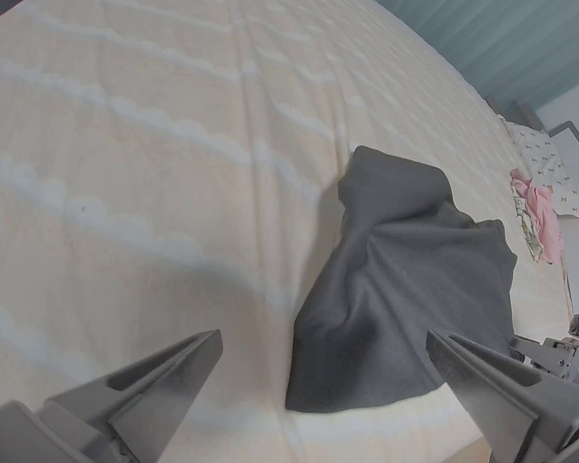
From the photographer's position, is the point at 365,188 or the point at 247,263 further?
the point at 365,188

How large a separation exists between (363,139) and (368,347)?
0.191m

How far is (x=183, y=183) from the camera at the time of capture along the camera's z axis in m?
0.129

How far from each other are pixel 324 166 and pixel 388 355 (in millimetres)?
149

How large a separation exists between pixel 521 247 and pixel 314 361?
22.87 inches

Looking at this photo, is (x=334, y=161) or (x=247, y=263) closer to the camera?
(x=247, y=263)

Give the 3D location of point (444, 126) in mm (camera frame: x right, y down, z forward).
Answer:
(297, -207, 344)

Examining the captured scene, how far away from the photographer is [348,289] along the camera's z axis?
0.128 metres

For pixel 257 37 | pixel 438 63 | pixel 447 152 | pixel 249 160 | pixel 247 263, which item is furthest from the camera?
pixel 438 63

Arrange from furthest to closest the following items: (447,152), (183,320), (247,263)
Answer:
(447,152) > (247,263) > (183,320)

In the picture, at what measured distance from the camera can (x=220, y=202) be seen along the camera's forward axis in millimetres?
134

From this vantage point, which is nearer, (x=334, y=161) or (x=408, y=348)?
(x=408, y=348)

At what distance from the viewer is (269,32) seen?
0.218 m

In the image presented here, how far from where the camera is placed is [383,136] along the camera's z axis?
0.230 metres

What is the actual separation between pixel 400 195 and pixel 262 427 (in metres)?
0.178

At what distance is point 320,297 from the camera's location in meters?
0.127

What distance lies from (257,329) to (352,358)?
59 mm

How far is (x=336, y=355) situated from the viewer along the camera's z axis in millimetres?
121

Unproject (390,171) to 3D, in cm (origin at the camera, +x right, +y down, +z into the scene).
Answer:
(7.9, -4.8, 16.1)

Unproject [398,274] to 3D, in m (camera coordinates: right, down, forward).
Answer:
(0.076, 0.031, 0.144)

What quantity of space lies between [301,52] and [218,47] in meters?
0.102

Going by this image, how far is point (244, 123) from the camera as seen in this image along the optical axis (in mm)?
159

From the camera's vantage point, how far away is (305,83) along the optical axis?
0.206m
